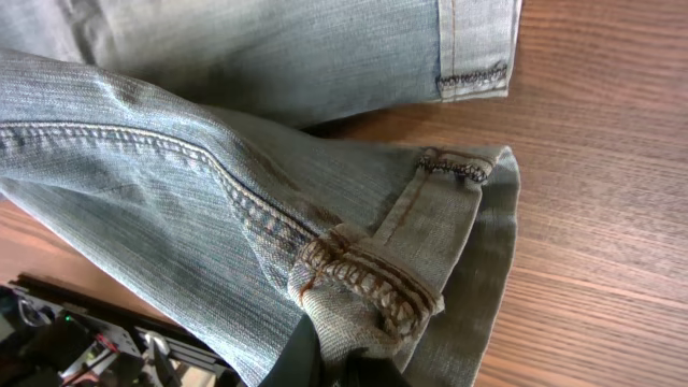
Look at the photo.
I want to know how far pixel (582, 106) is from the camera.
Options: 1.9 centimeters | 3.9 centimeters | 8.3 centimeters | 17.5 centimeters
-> 17.5 centimeters
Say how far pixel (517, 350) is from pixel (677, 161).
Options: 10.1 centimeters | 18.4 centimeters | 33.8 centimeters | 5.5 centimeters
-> 18.4 centimeters
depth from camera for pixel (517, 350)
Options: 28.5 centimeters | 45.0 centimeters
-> 28.5 centimeters
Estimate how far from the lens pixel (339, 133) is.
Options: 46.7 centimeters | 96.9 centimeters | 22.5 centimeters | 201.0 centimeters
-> 22.5 centimeters
